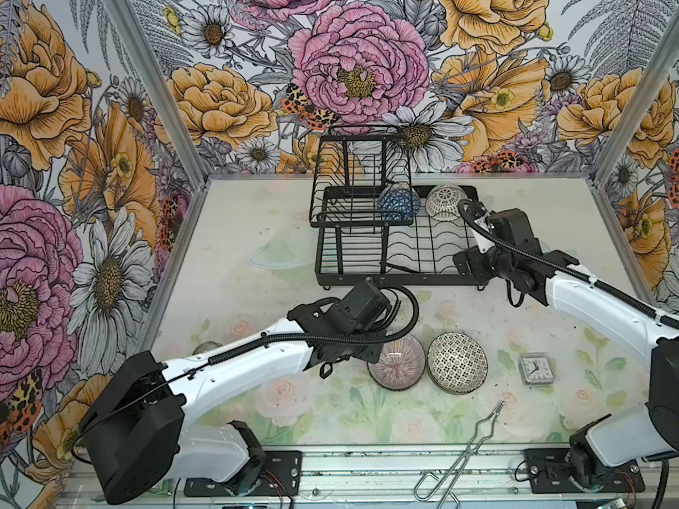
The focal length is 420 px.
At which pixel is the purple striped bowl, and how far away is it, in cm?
(400, 366), 85.4 cm
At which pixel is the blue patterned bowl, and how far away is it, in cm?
(399, 201), 113.2 cm
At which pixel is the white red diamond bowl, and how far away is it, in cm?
(442, 200), 113.2 cm
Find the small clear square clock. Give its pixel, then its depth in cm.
(536, 368), 85.8 cm
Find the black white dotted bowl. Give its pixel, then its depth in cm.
(457, 363), 85.7 cm
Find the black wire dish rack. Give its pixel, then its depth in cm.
(392, 231), 109.0 cm
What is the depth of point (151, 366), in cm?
44.6
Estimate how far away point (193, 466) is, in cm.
54.9
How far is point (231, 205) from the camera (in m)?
1.18
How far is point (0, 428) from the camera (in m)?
0.62
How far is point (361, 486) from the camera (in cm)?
74.6
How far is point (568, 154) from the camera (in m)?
1.23
